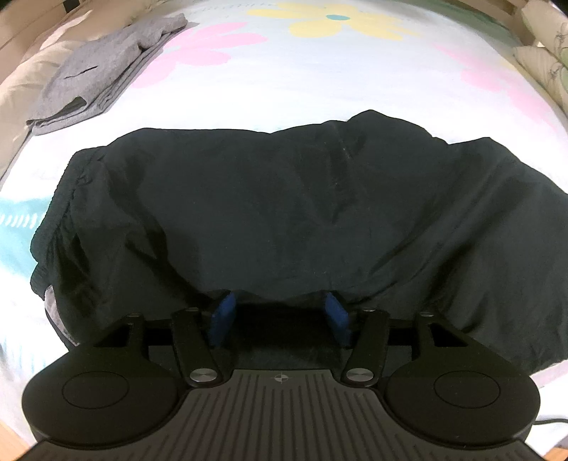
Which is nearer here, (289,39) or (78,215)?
(78,215)

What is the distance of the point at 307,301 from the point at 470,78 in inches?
17.97

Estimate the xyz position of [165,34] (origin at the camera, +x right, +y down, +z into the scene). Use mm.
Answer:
(-217, -372, 338)

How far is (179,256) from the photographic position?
0.15m

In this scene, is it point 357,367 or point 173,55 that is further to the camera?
point 173,55

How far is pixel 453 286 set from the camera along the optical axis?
0.446 ft

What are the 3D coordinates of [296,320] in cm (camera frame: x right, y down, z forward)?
(0.7, 4.5, 13.9)

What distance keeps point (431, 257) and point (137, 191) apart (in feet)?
0.67

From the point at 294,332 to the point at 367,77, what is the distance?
0.985ft

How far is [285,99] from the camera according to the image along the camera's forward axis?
9.69 inches

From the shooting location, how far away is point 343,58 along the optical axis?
292 mm

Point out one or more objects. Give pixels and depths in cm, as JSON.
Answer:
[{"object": "folded grey garment", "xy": [103, 75], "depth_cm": 25.5}, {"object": "flowered bed sheet", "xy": [320, 82], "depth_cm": 26.2}]

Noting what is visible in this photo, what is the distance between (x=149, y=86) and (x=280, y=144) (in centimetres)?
23.9

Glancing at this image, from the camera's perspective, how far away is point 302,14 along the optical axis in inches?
15.04

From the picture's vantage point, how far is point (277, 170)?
6.91 inches

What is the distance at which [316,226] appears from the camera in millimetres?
160

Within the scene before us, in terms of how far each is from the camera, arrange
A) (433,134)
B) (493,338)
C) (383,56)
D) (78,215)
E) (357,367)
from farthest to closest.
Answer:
(383,56)
(433,134)
(78,215)
(493,338)
(357,367)

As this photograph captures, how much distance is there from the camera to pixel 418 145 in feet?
0.60
